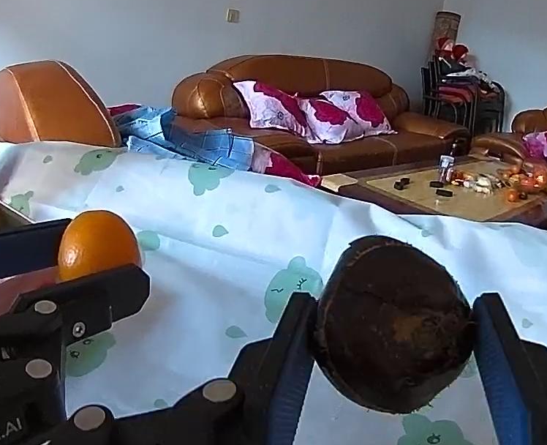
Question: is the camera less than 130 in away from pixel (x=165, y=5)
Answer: yep

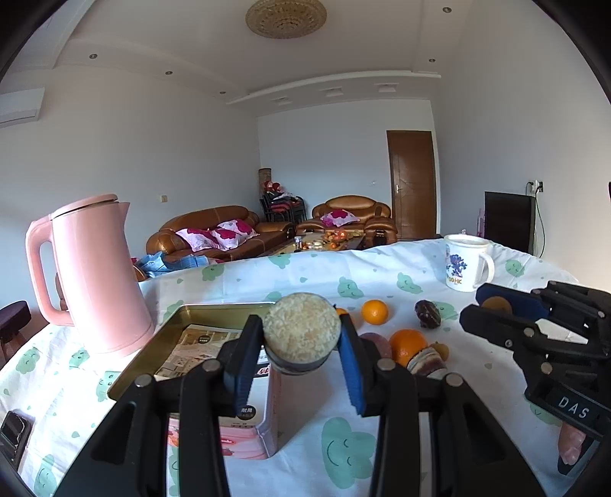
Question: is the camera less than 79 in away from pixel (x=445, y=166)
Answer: nope

